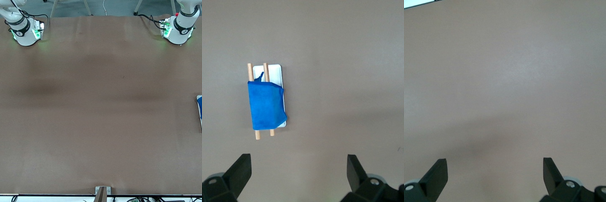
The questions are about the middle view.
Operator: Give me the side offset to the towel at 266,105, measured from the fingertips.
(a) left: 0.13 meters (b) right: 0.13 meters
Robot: a
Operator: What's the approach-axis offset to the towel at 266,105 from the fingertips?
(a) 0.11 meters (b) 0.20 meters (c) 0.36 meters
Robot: c
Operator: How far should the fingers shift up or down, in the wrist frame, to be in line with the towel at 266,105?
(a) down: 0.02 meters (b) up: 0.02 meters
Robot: b
